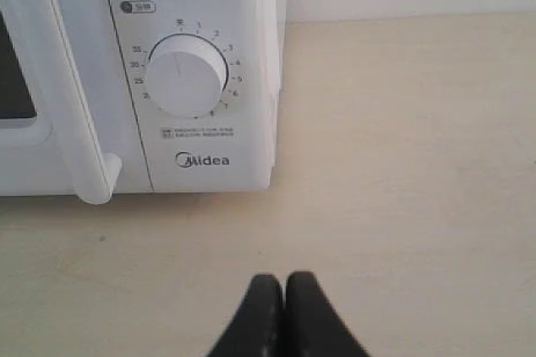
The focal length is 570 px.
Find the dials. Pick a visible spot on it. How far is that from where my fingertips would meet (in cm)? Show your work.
Where the fingertips would meet: at (281, 312), depth ≈ 12.0 cm
Dials: at (186, 72), depth ≈ 31.9 cm
Ahead = object depth − fingertip depth = 31.9 − 12.0 = 19.9 cm
Right of the fingertips ≈ -5.4 cm
Down from the fingertips ≈ -8.1 cm
Straight-line distance = √(ahead² + right² + down²) = √(19.9² + (-5.4)² + (-8.1)²) = 22.2 cm
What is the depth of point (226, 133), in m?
0.362
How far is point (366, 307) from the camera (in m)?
0.326
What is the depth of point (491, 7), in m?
0.655
